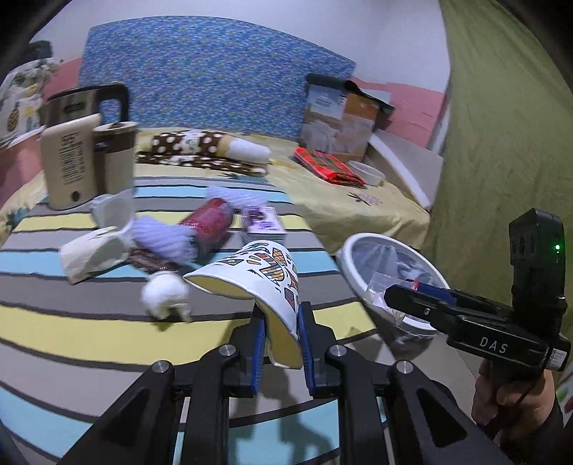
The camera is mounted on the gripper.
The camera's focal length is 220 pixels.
**Question:** The surface at (206, 330) is how far from the camera? (Unit: millimetres) Just the number.
**Answer:** 187

**Question:** i need the depth for the patterned paper cup at (265, 277)
(Unit: millimetres) Just the number.
**Answer:** 114

**Question:** Could you check which is nearer to the camera, the white bag at (95, 252) or the yogurt cup at (113, 211)?
**Answer:** white bag

**Question:** Can you estimate how far the patterned paper cup at (265, 277) is from the surface at (315, 353)? (Unit: millimetres) Just the number.
**Answer:** 49

**Question:** please estimate depth for the crumpled tissue at (165, 292)
(Unit: millimetres) Just the number.
**Answer:** 165

